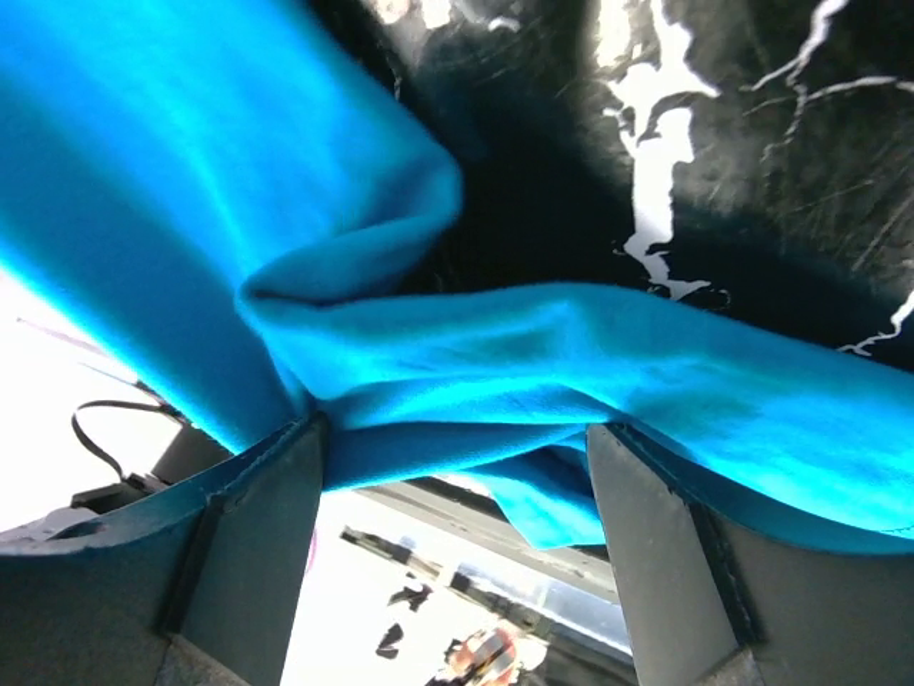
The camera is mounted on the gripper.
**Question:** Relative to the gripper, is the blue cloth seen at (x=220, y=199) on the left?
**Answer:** yes

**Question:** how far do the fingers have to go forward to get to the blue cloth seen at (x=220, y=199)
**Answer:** 0.6 centimetres

